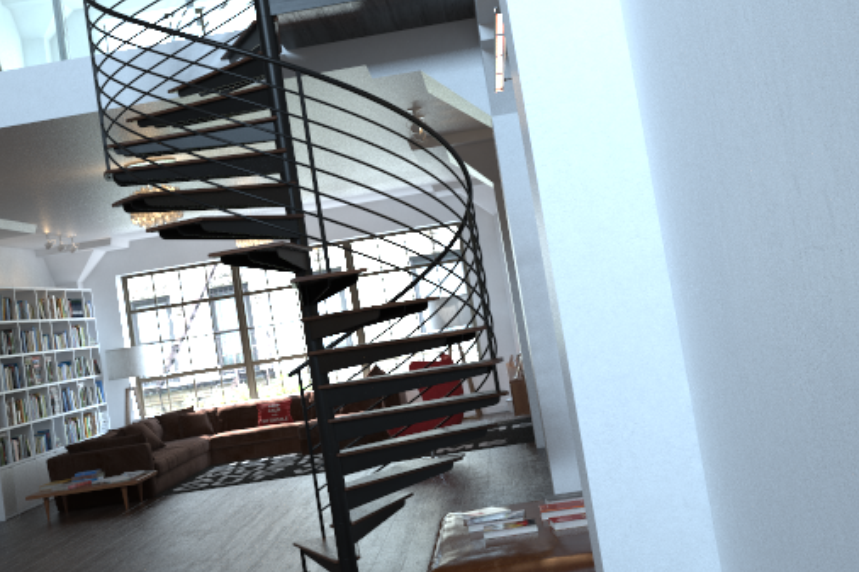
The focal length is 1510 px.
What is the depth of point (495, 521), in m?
6.546
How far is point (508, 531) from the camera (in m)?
6.283
